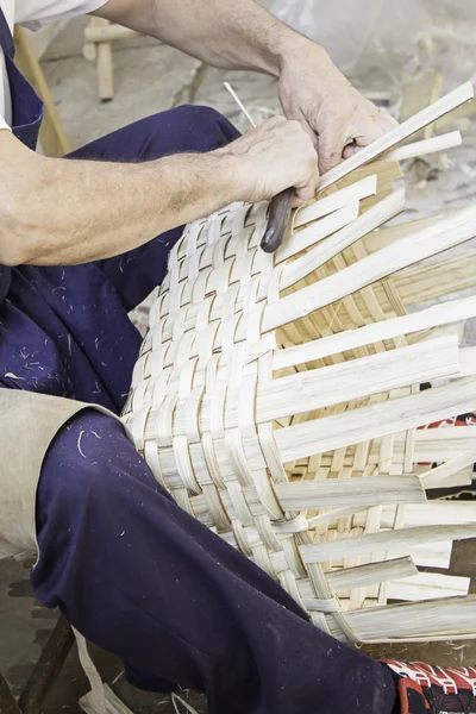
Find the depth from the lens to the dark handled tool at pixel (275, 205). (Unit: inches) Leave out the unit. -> 58.3
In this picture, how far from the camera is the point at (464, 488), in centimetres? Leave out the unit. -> 178.2
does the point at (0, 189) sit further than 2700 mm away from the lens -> no
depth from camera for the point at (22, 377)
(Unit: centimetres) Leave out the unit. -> 143.5
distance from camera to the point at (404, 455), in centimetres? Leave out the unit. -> 163.2
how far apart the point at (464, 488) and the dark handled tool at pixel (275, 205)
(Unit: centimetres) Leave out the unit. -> 51.9
